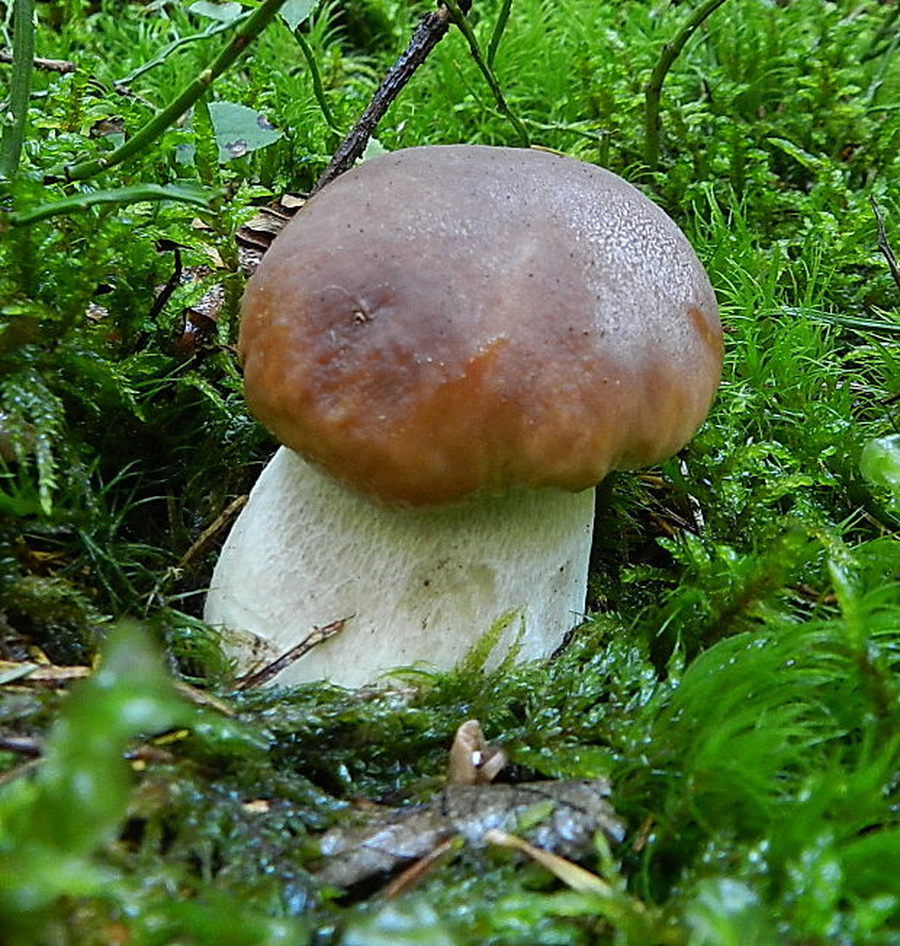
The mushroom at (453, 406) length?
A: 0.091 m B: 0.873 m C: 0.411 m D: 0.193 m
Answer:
A
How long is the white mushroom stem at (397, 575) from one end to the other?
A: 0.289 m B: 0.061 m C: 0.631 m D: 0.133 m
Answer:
B
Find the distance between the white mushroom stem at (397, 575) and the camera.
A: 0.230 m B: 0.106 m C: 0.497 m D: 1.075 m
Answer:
A
